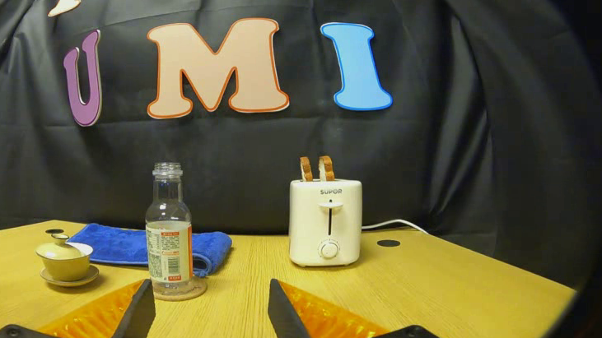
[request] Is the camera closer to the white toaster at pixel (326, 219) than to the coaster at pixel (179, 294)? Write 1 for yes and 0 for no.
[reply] 0
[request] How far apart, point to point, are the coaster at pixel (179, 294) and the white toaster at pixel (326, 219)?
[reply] approx. 10.7 inches
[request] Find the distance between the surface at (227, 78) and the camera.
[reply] approx. 24.2 inches
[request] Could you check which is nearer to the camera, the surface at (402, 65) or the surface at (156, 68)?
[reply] the surface at (156, 68)
